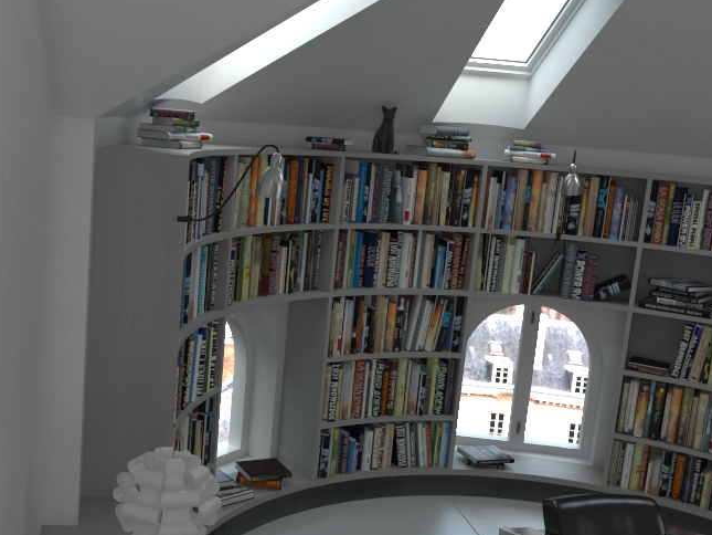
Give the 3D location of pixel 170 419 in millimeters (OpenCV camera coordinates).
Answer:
(-727, 596, 3783)

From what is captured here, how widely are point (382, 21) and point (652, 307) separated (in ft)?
7.92

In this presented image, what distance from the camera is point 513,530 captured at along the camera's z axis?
428 cm

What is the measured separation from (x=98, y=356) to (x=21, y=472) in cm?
114

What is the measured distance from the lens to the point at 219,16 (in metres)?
2.62

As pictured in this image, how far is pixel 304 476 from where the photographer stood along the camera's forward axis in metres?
5.64

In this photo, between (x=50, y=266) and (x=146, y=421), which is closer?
(x=50, y=266)

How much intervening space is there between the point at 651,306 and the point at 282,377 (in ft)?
7.18

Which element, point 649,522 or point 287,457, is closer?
point 649,522

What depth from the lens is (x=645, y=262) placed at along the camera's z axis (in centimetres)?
611

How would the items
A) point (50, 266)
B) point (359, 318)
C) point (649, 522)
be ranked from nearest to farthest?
point (50, 266) < point (649, 522) < point (359, 318)

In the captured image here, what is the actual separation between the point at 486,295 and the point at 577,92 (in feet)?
4.14

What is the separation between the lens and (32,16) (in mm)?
2328

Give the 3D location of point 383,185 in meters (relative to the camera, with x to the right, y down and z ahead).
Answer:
(0.15, -0.46, 5.56)

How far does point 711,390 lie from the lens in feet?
18.8

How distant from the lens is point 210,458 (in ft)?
15.7

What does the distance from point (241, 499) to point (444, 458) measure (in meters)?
1.44

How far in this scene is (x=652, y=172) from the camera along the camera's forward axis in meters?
5.98

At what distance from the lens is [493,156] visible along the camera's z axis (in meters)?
6.12

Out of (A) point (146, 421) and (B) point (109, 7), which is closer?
(B) point (109, 7)

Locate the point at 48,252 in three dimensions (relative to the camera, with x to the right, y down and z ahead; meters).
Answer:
(-1.01, -0.05, 3.16)

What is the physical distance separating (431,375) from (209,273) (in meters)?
1.90

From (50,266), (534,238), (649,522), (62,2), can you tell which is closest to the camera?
(62,2)
